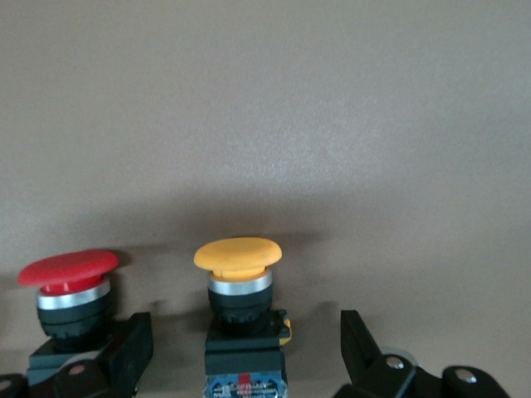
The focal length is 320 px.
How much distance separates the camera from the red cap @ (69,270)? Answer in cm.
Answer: From the lens, the red cap @ (69,270) is about 13.9 cm away.
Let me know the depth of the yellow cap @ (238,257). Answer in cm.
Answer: The depth of the yellow cap @ (238,257) is 14.1 cm.
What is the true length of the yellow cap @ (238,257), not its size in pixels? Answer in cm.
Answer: The maximum extent of the yellow cap @ (238,257) is roughly 3.8 cm.
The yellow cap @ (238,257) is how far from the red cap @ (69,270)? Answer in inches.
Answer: The estimated distance from the yellow cap @ (238,257) to the red cap @ (69,270) is 2.9 in.
